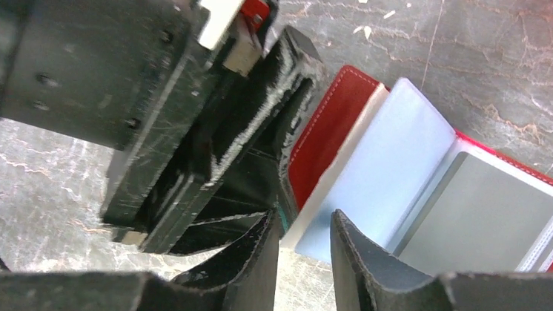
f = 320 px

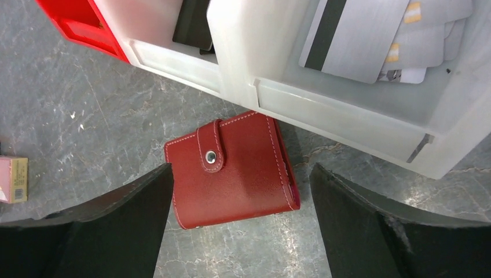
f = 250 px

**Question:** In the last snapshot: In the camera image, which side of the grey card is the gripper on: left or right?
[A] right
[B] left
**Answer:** B

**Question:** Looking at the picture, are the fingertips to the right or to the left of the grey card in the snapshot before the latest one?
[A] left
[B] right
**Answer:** A

